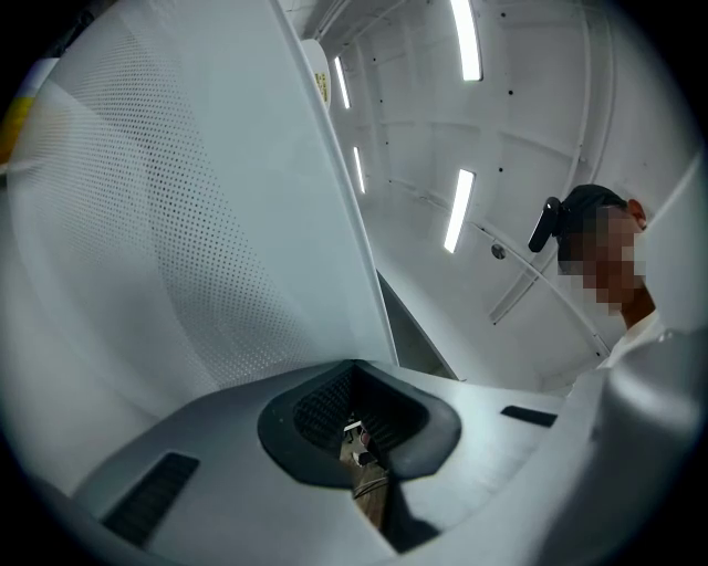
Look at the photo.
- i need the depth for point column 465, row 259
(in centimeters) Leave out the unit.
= 290
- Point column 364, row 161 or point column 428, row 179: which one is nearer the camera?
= point column 428, row 179
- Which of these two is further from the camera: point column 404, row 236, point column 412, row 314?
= point column 404, row 236
